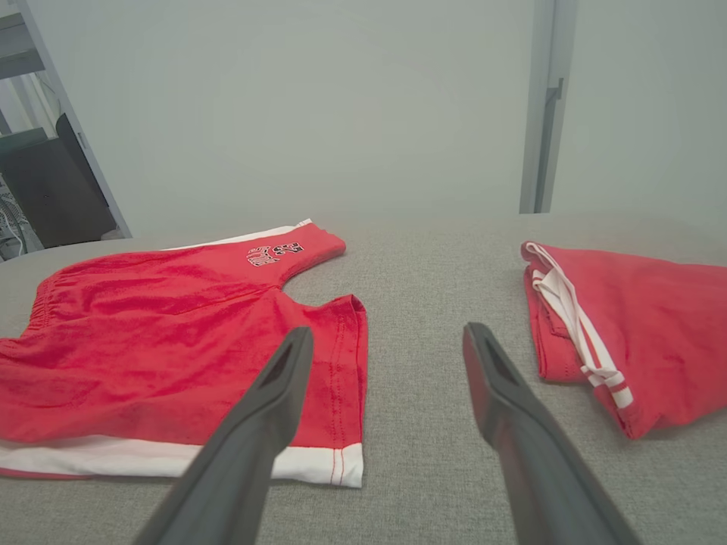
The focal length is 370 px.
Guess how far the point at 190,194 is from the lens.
about 89.8 centimeters
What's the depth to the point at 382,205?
about 86.1 centimeters
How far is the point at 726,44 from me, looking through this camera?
about 63.3 centimeters
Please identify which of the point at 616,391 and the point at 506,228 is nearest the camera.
the point at 616,391
